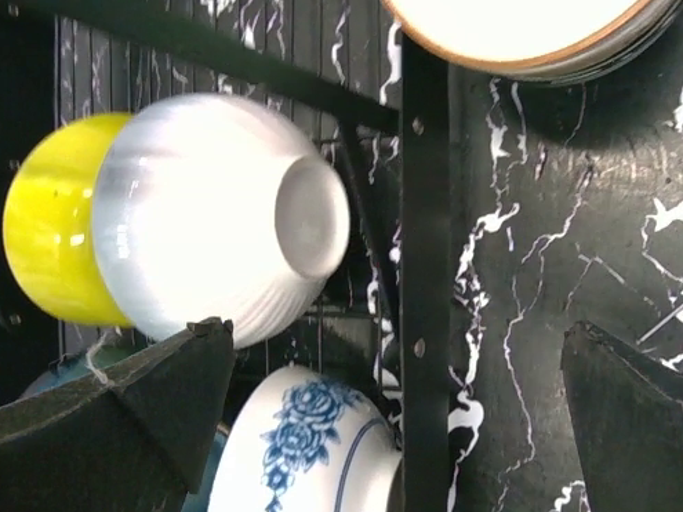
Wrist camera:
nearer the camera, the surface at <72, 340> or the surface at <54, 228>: surface at <54, 228>
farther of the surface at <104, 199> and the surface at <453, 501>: surface at <453, 501>
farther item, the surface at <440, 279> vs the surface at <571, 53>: surface at <440, 279>
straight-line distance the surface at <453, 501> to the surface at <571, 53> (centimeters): 22.7
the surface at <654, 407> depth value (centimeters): 8.5
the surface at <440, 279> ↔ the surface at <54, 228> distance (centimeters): 17.3
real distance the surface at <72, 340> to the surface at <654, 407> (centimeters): 42.0
